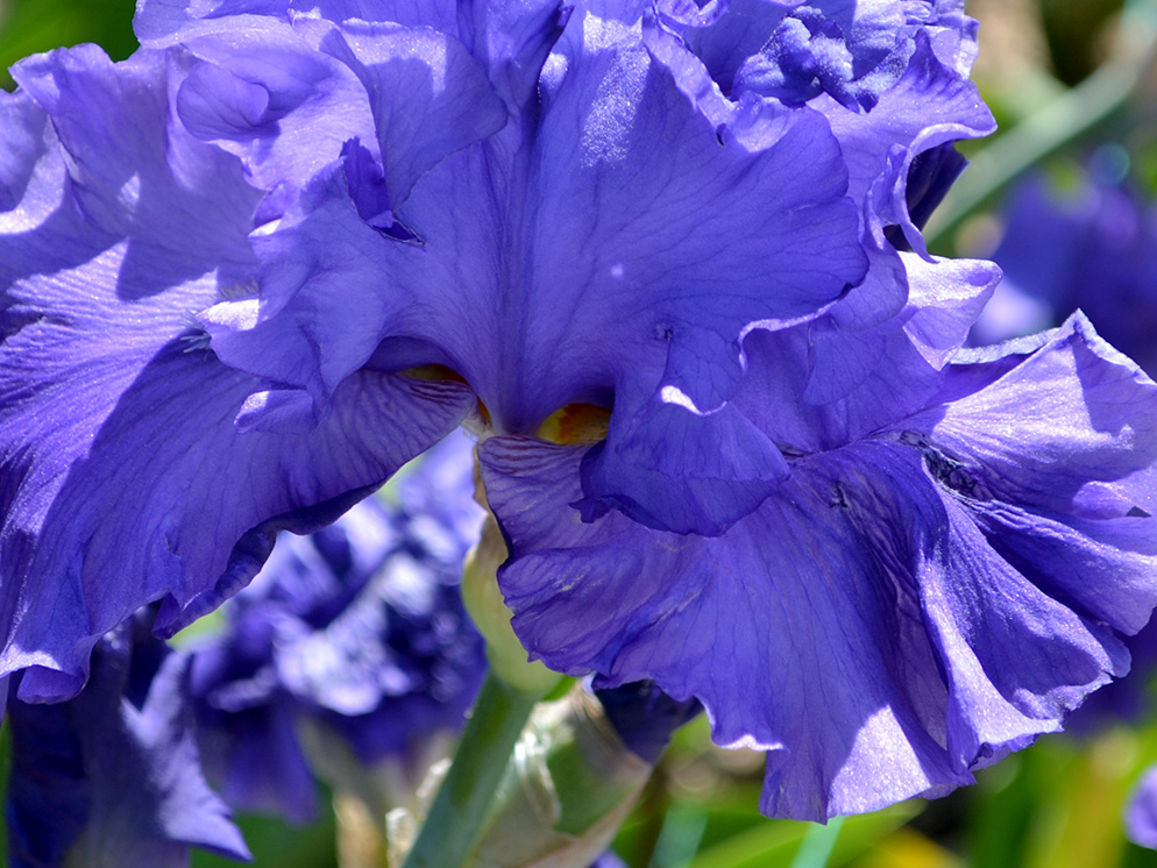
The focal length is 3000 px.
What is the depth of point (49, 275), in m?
0.307
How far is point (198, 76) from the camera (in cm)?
29.9
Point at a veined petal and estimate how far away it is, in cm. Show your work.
Pixel: (57, 377)
Edges: (23, 68), (80, 682)
Span in the image = √((80 - 23)² + (682 - 68)²) = 617 px
Physical span ≈ 6.3 cm
Distance from the camera = focal length × physical span / span in the image = 3000 × 6.3 / 617 = 30.6 cm
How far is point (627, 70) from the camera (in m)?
0.295
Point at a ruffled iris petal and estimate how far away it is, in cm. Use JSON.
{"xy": [879, 577], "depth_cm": 30.7}
